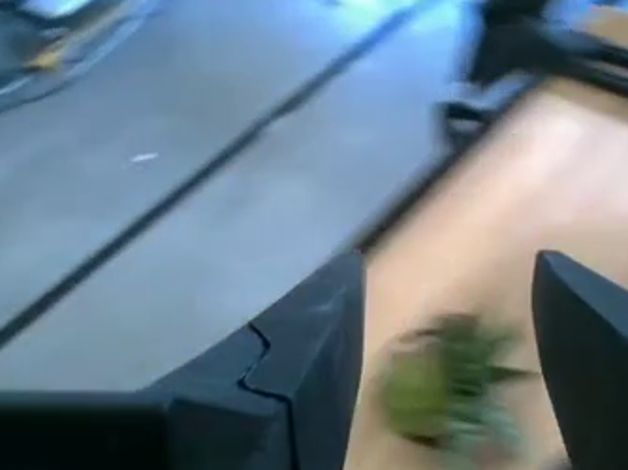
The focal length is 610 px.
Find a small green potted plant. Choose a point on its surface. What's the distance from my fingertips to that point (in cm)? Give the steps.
Where the fingertips would meet: at (453, 284), depth ≈ 11.0 cm
Small green potted plant: at (448, 375), depth ≈ 49.6 cm
Ahead = object depth − fingertip depth = 49.6 − 11.0 = 38.6 cm
Right of the fingertips ≈ 3.2 cm
Down from the fingertips ≈ 14.2 cm
Distance = √(ahead² + right² + down²) = √(38.6² + 3.2² + 14.2²) = 41.3 cm
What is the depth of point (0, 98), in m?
2.846
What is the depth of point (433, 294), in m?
0.654
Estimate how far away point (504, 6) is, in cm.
56.3
